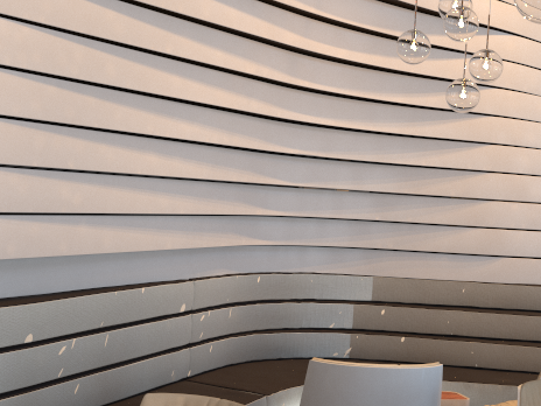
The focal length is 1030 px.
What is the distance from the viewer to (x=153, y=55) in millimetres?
4626

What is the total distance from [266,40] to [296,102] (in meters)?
0.54

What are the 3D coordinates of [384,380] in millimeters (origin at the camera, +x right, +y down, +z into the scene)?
(445, 697, 3993)

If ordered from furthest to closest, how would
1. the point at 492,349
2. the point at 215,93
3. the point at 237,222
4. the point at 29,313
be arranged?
the point at 492,349
the point at 237,222
the point at 215,93
the point at 29,313

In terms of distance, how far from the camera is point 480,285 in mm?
6524

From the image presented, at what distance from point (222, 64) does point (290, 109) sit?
772 mm

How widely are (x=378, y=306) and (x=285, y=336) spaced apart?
639mm

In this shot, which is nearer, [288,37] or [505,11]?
[288,37]

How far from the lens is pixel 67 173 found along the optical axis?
432cm

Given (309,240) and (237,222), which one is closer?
(237,222)

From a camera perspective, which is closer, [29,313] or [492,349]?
[29,313]

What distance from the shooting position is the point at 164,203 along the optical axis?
5.01 metres

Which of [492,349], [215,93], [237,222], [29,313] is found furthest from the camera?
[492,349]

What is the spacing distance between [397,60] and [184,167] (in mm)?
1637

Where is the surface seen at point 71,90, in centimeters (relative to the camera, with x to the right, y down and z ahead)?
(-79, -45, 424)

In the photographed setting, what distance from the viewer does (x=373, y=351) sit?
253 inches

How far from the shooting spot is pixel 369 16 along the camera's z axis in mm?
5736

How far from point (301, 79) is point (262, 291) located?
1.37 metres

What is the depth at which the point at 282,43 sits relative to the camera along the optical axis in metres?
5.34

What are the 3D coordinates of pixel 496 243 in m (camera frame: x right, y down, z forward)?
(1.46, 0.26, 6.53)

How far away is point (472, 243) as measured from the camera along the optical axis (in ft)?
21.4

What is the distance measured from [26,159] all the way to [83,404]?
1.19 m

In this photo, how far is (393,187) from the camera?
638 cm
